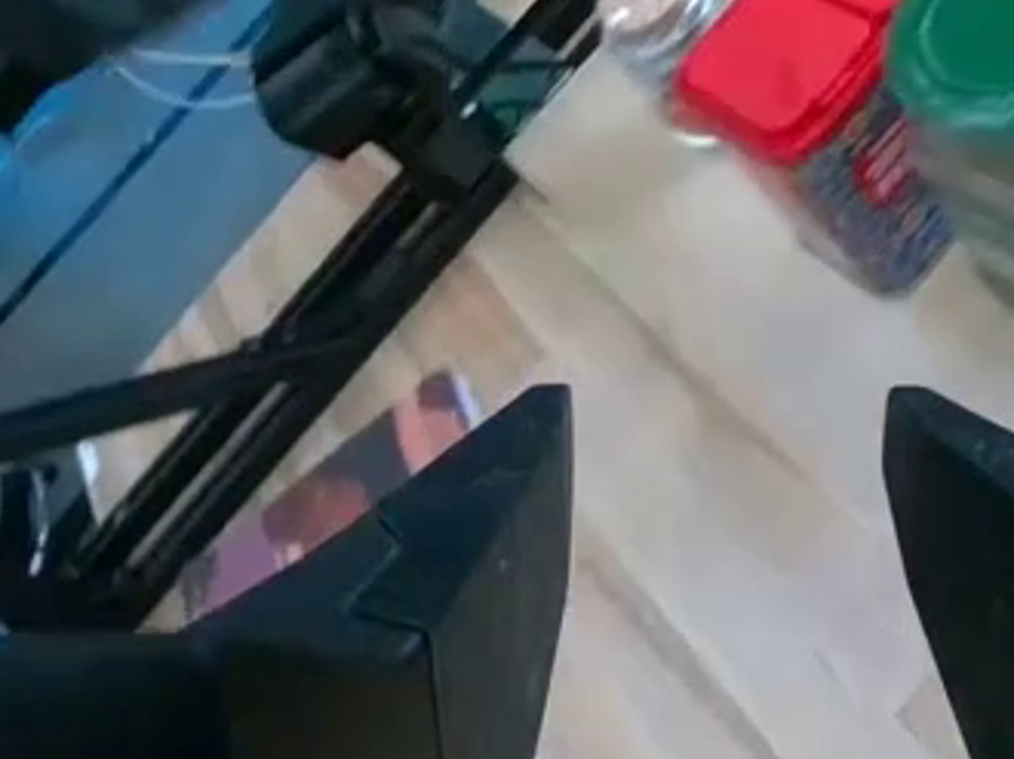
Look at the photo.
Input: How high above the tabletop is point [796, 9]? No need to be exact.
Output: About 22 centimeters.
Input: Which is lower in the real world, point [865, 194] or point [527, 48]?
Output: Point [527, 48].
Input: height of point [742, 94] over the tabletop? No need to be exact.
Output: About 22 centimeters.
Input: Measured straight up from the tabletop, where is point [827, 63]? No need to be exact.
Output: About 22 centimeters.
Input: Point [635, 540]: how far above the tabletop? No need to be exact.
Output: About 0 centimeters.
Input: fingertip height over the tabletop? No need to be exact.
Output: About 30 centimeters.
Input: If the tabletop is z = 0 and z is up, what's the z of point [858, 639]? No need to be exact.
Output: About 0 centimeters.
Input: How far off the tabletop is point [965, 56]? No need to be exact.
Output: About 24 centimeters.
